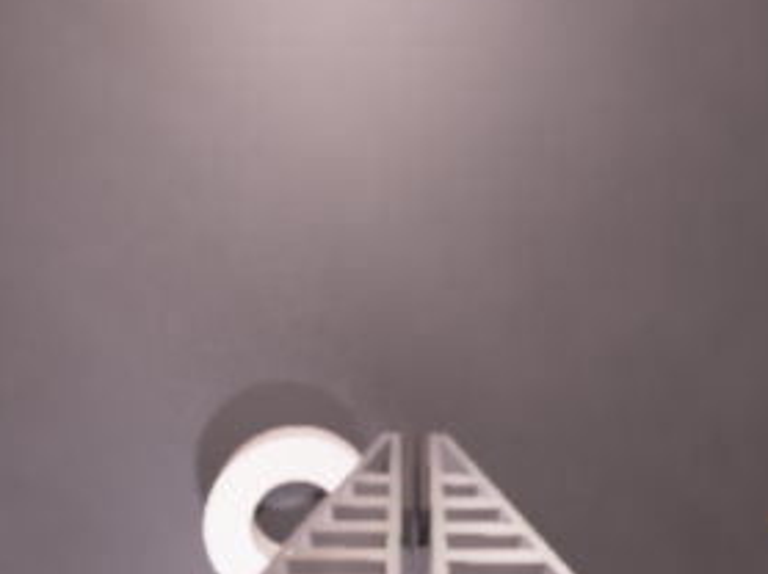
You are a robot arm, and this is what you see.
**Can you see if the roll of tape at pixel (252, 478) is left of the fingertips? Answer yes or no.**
Yes.

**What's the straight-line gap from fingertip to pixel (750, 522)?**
About 8.2 in.

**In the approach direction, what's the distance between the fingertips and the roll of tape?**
About 2.1 in.

